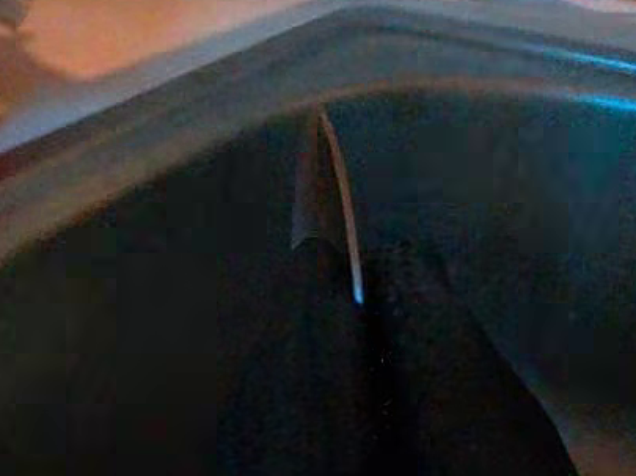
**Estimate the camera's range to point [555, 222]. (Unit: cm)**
Approximately 25.5 cm.

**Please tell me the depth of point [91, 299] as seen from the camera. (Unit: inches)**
Roughly 6.7 in.

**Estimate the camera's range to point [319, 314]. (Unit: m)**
Roughly 0.074 m from the viewpoint.

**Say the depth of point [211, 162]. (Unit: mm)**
Roughly 200 mm from the viewpoint.

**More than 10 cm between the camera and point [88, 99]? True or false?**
True.

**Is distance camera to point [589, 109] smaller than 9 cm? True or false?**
False.

